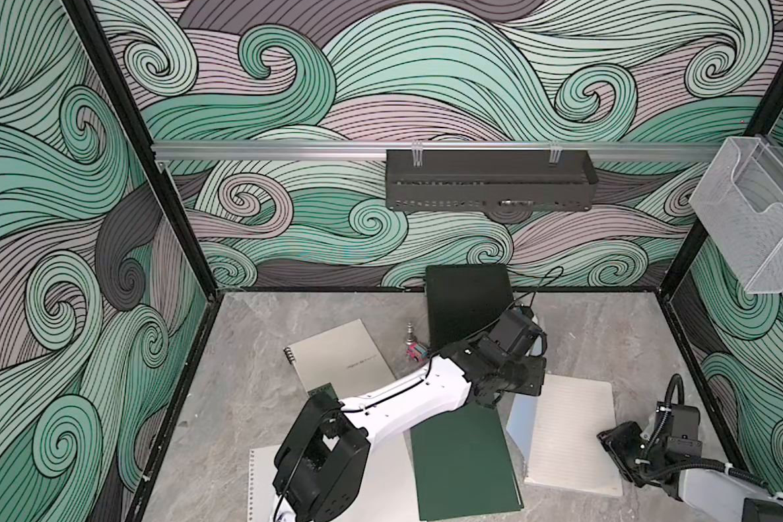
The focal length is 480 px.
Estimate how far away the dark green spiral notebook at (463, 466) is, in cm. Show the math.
Endpoints: (415, 471), (511, 460)
Physical span ≈ 19.0 cm
Span in pixels = √((511 - 415)² + (471 - 460)²) = 97 px
Depth = focal length × physical span / span in pixels = 480 × 19.0 / 97 = 94.0 cm
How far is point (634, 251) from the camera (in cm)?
120.6
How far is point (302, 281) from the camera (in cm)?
127.1
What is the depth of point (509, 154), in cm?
96.6
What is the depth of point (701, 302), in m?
1.148
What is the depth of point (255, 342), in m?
1.136
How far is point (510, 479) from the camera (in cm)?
91.4
